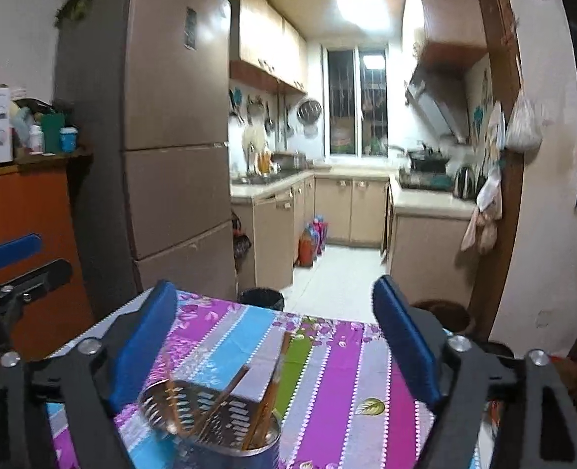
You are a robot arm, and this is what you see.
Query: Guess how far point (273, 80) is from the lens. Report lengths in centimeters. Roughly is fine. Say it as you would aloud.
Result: two hundred forty-four centimetres
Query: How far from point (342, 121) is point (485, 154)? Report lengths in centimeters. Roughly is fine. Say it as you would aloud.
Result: two hundred seventeen centimetres
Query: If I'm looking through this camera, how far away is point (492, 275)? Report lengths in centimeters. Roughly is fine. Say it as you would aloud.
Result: one hundred twenty-six centimetres
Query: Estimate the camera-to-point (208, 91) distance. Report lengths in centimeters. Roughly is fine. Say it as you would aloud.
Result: one hundred nine centimetres
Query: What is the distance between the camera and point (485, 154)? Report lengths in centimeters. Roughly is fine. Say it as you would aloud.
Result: one hundred forty-four centimetres
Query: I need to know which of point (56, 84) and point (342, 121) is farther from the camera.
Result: point (342, 121)
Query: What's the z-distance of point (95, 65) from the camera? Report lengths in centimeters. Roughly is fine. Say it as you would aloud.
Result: seventy-eight centimetres
